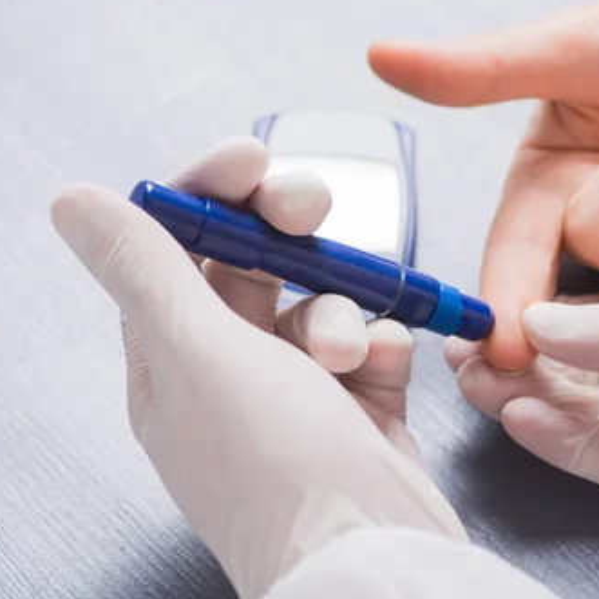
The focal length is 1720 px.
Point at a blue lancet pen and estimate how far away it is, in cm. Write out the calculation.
Pixel: (315, 265)
Edge pixels: (131, 196), (489, 326)
Apparent size = √((489 - 131)² + (326 - 196)²) = 381 px
Real size ≈ 10.5 cm
Depth = focal length × real size / apparent size = 1720 × 10.5 / 381 = 47.4 cm
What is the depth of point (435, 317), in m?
0.500
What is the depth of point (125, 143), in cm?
57.0
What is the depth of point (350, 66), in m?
0.603
